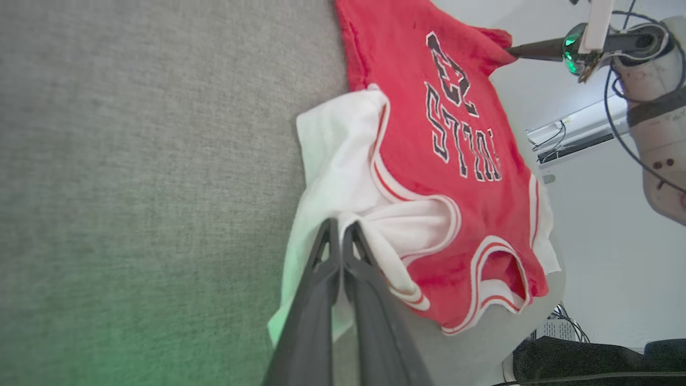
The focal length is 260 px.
At what distance from the camera does point [73, 246] appear? Answer: 82 mm
Given point [149, 83] and point [377, 68], return the one closer to the camera. Answer: point [149, 83]
How far off is point [524, 367] from whoever took this picture? Answer: 743 mm
Tell me the distance from the viewpoint to point [250, 264]. Answer: 114 mm
For this image, determine the depth of point [114, 106]. Answer: 96 mm
what is distance of point [277, 72] to the camera Answer: 141 mm
